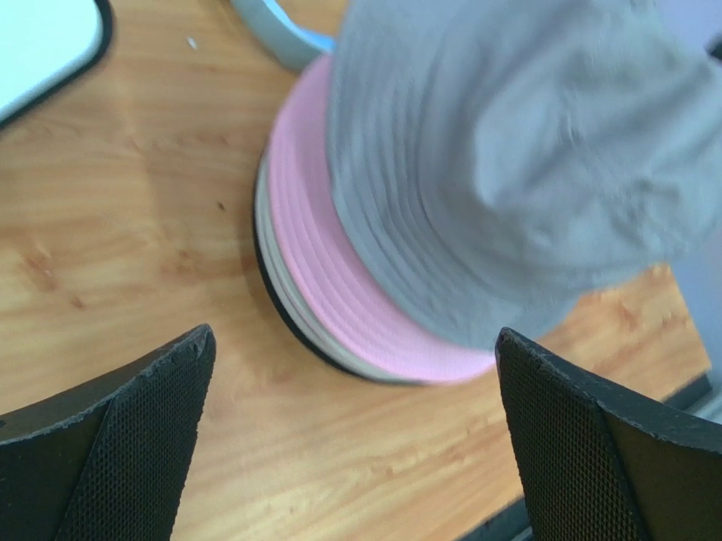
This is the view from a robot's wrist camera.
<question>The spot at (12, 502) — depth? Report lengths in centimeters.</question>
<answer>Roughly 6.2cm.</answer>
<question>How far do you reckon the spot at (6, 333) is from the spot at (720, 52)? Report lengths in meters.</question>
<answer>Around 0.495m.</answer>
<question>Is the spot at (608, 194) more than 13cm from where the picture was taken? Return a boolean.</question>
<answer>True</answer>
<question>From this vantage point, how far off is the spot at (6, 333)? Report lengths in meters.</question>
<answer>The depth is 0.291m.</answer>
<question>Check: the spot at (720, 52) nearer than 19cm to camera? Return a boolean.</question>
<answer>False</answer>
